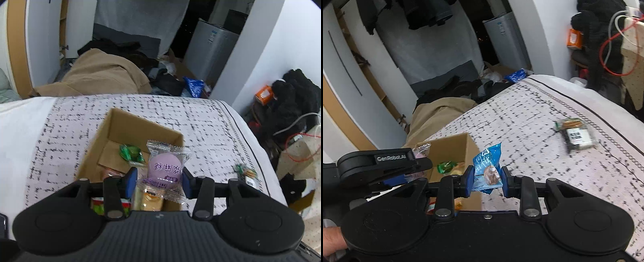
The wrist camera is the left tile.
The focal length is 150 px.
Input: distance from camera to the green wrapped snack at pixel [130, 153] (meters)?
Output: 0.290 m
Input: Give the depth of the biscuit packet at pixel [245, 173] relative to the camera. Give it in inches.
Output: 13.6 in
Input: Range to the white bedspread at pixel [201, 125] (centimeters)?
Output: 46.7 cm
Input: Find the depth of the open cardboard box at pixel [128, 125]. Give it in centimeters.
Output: 29.2 cm
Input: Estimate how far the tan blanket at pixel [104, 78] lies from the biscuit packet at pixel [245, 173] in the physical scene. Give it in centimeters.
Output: 60.8 cm
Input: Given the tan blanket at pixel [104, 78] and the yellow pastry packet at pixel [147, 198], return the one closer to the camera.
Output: the yellow pastry packet
